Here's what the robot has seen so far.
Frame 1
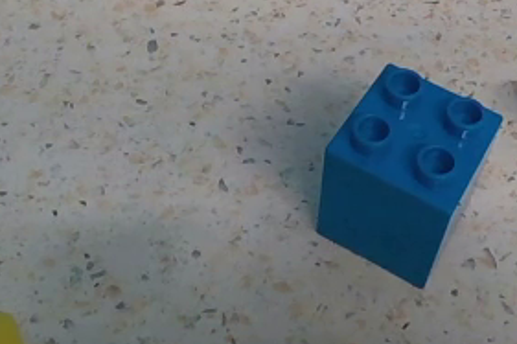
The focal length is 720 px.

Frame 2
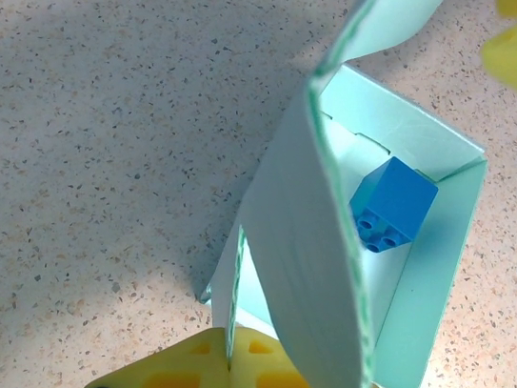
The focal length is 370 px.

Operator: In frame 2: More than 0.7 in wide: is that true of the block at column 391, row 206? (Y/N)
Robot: Y.
